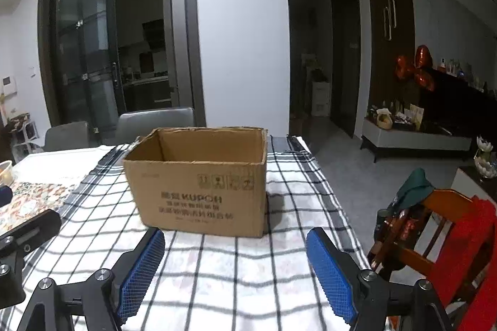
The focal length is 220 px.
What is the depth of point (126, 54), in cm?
327.1
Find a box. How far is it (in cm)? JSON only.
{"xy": [193, 179], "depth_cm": 31.9}
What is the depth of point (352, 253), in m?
0.315
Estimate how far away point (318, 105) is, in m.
3.309
